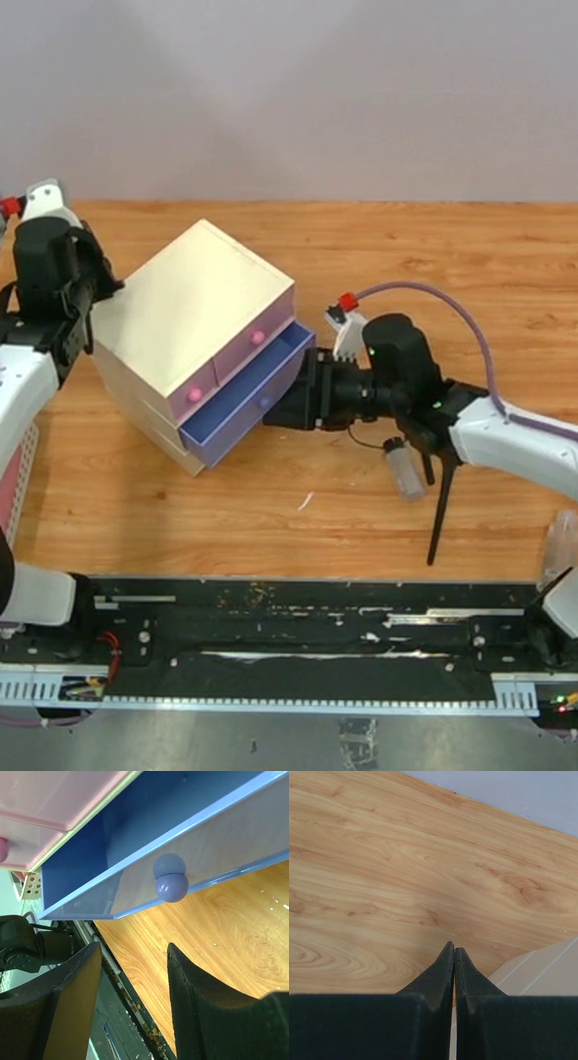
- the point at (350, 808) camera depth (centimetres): 41.4
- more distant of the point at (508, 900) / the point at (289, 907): point at (508, 900)
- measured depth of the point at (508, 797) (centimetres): 44.6
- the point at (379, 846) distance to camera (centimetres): 40.3
